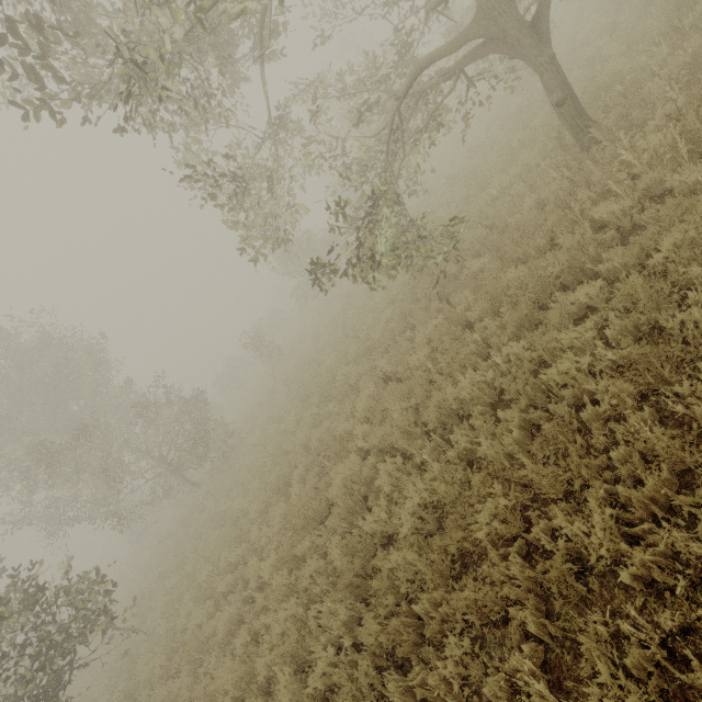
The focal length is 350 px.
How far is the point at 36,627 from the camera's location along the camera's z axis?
726 cm

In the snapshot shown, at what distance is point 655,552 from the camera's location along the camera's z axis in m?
2.81

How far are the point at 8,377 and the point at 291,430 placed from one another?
42.8 feet

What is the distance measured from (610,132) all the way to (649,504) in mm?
6638

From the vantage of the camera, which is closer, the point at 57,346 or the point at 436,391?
the point at 436,391

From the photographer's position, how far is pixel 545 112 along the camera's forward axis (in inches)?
385

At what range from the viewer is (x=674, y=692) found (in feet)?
8.01

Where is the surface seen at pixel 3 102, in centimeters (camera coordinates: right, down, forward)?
(-751, -537, 759)

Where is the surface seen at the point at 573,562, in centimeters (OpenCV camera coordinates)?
(214, 204, 338)

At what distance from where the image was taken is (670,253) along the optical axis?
396cm

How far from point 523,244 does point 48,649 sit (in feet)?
40.5

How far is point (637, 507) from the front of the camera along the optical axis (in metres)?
3.03

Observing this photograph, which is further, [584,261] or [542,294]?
[542,294]

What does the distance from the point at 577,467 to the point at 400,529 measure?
231 cm

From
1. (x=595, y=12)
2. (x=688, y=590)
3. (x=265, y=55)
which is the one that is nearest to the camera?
(x=688, y=590)

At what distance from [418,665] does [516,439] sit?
2808 mm

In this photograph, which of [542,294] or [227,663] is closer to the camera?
[542,294]

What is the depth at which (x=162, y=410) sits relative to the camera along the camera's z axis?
17.5 meters

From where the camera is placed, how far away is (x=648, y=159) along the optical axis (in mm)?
5391

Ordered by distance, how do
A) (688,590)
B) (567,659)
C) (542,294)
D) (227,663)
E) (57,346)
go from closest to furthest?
(688,590)
(567,659)
(542,294)
(227,663)
(57,346)

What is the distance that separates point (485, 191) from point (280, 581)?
34.4 feet

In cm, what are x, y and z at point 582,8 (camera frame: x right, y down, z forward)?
(784, -1158, 1186)

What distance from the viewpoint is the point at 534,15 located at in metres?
6.17
